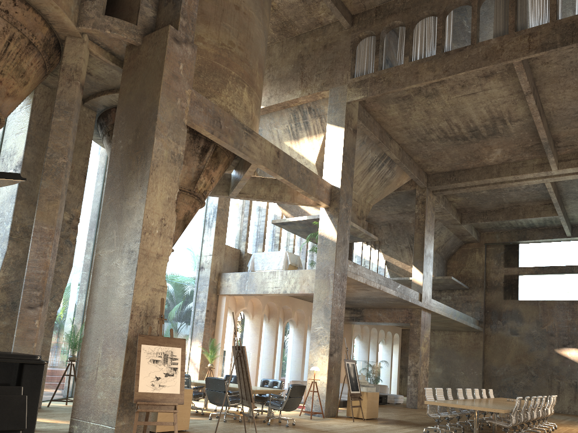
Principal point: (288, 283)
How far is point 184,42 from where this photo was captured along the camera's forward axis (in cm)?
817

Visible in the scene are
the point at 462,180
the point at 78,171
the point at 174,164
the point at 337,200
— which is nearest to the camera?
the point at 174,164

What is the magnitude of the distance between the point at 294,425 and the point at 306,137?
945 centimetres

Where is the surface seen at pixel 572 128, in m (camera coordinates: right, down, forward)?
(8.95, -4.89, 15.68)

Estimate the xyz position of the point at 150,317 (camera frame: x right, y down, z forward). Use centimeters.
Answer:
(-209, 52, 747)

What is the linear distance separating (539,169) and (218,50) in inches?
507

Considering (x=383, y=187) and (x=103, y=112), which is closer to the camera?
(x=103, y=112)

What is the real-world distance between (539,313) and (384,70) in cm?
1745

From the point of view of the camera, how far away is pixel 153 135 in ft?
25.0

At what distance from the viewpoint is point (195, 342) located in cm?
1582

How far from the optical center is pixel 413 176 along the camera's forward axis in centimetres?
1920

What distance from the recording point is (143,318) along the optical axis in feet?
24.2

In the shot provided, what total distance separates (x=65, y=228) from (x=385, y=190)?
13001 millimetres

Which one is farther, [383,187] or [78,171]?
[383,187]

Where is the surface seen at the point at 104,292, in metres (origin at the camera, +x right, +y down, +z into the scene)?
(-2.84, 0.14, 7.63)

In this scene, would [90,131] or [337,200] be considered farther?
[337,200]

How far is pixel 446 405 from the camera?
10.4 m

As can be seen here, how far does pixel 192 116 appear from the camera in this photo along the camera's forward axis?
9501 millimetres

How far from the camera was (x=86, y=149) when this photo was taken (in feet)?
34.7

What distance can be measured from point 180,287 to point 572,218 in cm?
4176

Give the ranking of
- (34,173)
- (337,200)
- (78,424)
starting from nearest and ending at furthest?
(78,424) < (34,173) < (337,200)

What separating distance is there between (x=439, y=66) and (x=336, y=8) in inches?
137

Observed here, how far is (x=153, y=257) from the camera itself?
7.54 metres
